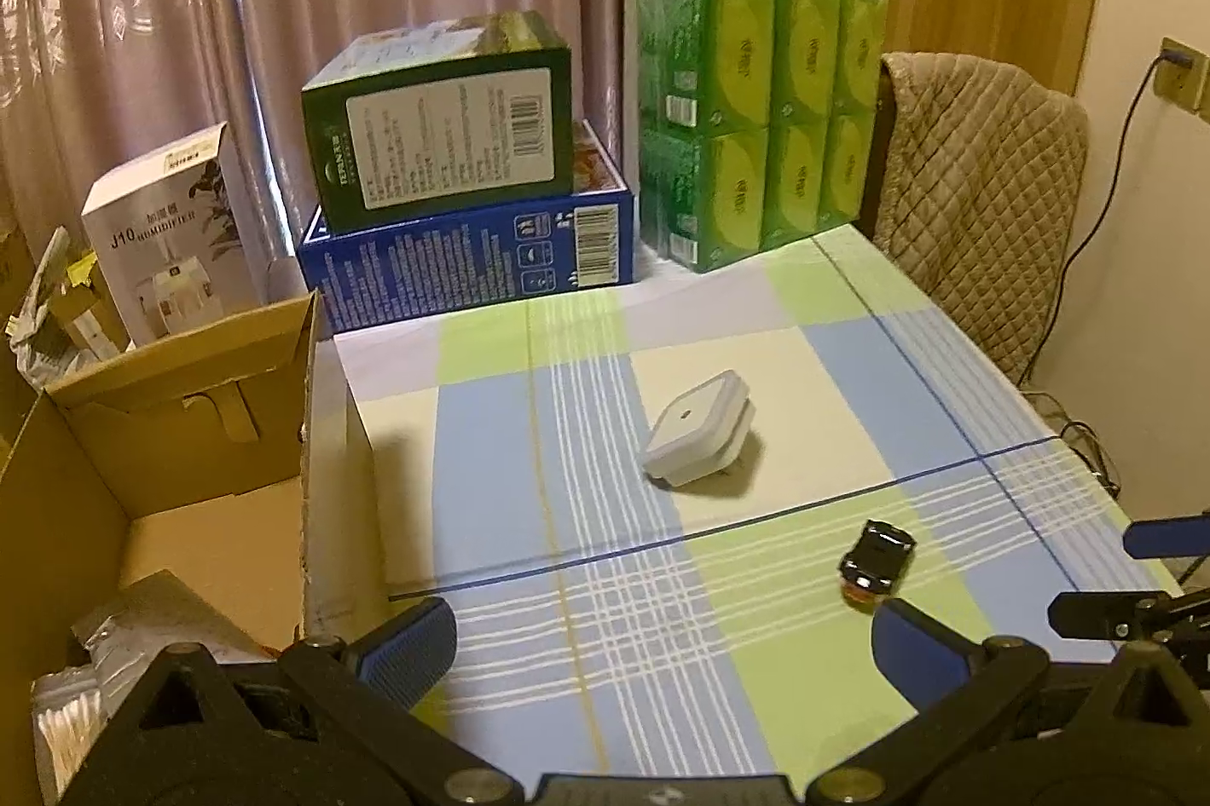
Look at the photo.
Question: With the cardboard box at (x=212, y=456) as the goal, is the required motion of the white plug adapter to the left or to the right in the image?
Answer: left

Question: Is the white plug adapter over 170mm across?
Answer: no

